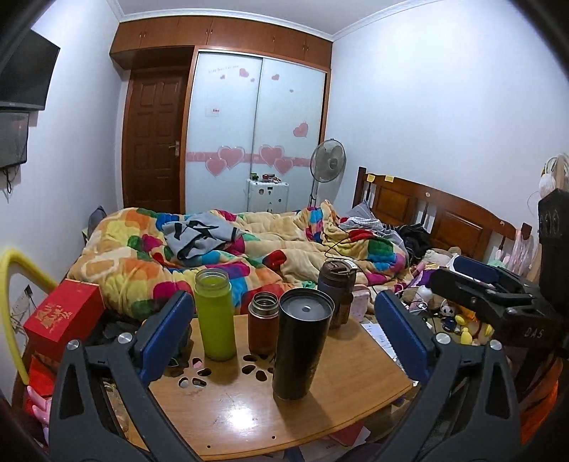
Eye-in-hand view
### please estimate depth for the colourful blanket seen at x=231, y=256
84 cm

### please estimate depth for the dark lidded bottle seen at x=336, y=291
43 cm

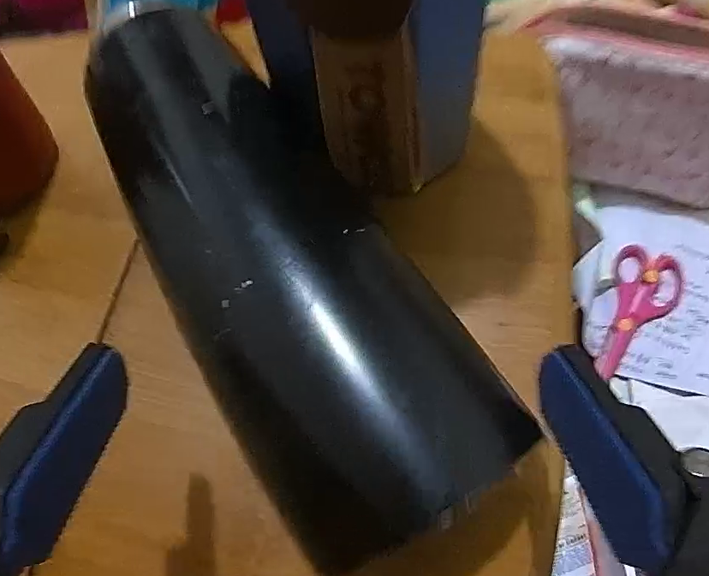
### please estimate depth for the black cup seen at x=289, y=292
11 cm

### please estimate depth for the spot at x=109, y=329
18 cm

